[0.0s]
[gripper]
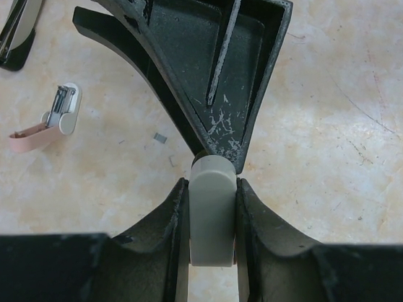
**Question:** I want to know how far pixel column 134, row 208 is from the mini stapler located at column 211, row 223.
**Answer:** Roughly 211 millimeters.

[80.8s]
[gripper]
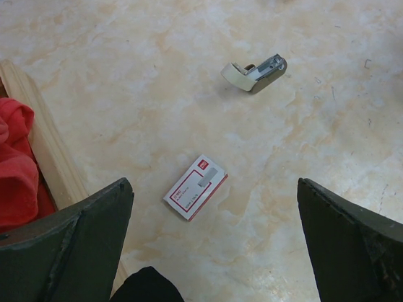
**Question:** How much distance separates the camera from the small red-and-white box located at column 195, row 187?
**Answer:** The depth is 316 millimeters.

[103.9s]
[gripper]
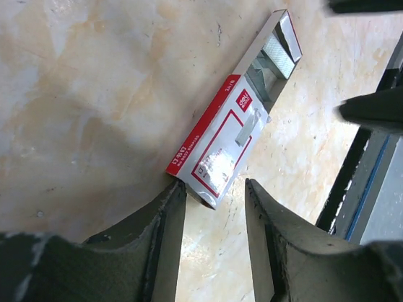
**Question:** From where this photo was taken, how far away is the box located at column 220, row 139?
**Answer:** 152 millimeters, roughly.

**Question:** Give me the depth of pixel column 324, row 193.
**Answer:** 298 millimeters from the camera.

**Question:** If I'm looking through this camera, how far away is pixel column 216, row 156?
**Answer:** Roughly 151 millimeters.

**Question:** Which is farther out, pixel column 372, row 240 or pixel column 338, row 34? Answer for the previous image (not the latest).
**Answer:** Pixel column 338, row 34, it's more distant.

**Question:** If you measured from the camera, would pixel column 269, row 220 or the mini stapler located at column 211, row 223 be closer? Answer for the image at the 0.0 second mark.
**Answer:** Pixel column 269, row 220 is closer.

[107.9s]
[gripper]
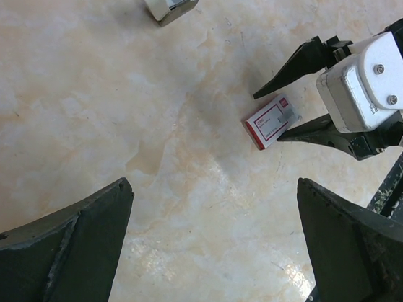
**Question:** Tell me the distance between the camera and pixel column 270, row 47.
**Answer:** Looks like 350 millimeters.

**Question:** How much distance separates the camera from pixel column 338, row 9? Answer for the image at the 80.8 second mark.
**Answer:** That's 385 millimeters.

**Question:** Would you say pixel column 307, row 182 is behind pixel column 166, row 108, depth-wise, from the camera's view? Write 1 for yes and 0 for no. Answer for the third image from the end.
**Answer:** 0

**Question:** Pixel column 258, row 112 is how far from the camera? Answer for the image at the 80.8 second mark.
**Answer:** 349 millimeters or so.

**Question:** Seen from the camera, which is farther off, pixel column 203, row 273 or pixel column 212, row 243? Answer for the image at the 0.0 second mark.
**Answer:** Pixel column 203, row 273 is deeper.

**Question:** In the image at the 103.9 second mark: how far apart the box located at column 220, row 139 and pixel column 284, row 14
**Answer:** Roughly 92 millimeters.

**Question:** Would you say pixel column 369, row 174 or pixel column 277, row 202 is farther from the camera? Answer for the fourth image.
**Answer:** The farther one is pixel column 369, row 174.

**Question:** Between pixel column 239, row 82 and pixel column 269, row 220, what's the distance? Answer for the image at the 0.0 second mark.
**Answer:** About 70 millimeters.

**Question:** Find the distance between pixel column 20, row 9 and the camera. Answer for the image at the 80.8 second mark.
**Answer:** It's 436 millimeters away.

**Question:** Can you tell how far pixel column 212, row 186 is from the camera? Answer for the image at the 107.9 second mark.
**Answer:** Roughly 292 millimeters from the viewpoint.

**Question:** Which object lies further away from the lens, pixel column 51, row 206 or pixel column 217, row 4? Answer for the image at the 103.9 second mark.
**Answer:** I think pixel column 217, row 4.

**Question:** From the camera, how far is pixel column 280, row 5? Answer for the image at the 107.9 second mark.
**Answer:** Roughly 368 millimeters from the viewpoint.

